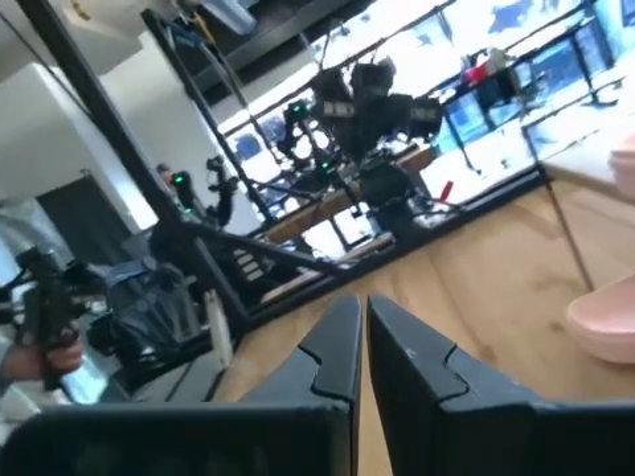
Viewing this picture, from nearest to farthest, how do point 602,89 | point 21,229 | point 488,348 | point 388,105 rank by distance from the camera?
point 488,348 → point 388,105 → point 21,229 → point 602,89

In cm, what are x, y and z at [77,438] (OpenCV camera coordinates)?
(-1.9, 1.6, 3.5)

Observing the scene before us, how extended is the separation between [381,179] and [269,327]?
0.339 metres

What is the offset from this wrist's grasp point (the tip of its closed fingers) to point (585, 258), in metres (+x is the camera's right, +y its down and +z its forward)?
(0.278, 0.004, 0.349)

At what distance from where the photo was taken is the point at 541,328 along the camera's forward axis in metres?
0.396

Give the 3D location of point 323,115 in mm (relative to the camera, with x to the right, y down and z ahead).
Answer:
(9, -166, 584)

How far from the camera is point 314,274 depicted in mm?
870

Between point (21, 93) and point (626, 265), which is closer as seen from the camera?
point (626, 265)

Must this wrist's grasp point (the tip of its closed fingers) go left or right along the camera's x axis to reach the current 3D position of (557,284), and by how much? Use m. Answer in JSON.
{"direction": "right", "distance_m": 0.239}

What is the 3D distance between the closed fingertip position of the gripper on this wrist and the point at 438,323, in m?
0.419

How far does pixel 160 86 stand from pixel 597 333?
12.664 ft

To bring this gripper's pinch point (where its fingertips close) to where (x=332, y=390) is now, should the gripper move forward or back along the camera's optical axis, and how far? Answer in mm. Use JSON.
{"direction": "back", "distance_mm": 49}

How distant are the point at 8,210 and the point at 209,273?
106.36 inches

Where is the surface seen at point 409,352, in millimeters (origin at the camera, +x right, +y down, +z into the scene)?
(16, 19, 73)

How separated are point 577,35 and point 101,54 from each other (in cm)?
443.6

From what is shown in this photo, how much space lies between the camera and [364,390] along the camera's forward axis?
0.455 metres

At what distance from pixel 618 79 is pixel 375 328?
17.279 feet

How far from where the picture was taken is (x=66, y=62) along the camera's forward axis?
0.665m

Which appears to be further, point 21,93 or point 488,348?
point 21,93

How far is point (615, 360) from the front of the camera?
30.7 centimetres

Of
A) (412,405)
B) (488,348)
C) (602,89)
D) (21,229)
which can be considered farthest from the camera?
(602,89)

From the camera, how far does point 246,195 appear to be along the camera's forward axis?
7.131 ft

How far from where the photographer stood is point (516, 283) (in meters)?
0.488

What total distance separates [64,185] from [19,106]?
809 millimetres

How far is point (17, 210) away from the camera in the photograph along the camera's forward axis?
2.848m

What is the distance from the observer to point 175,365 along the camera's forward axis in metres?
0.850

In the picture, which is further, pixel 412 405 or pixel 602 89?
pixel 602 89
